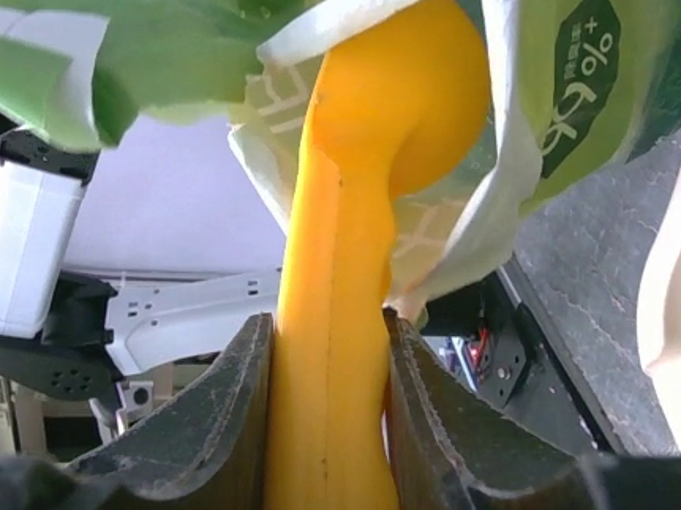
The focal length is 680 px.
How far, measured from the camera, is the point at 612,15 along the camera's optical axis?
0.16 meters

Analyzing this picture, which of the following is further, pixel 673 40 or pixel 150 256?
pixel 150 256

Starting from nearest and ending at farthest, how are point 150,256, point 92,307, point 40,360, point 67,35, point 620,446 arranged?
1. point 67,35
2. point 620,446
3. point 40,360
4. point 92,307
5. point 150,256

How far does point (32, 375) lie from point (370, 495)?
1.686 feet

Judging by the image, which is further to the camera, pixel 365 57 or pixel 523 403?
pixel 523 403

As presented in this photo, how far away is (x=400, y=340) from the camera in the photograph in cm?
12.4

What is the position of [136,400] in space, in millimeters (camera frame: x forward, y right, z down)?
(584, -175, 125)

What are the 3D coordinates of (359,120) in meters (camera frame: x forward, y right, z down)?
(0.151, 0.004, -0.030)

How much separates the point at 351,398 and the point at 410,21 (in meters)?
0.10

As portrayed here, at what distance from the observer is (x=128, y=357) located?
0.56m

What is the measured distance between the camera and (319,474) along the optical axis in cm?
10.4

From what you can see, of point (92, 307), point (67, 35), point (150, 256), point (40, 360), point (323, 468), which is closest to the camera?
point (323, 468)

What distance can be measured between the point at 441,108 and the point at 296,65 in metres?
0.04

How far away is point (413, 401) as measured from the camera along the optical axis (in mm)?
97

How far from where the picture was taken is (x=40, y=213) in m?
0.45

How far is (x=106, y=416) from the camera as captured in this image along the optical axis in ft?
1.95

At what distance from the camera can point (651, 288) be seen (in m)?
0.27

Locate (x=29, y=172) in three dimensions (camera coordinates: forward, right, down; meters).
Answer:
(0.427, -0.196, -0.052)

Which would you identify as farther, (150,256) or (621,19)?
(150,256)

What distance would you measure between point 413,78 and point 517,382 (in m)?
0.45

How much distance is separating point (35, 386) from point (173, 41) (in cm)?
47.7

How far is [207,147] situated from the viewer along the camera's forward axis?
84.1 centimetres
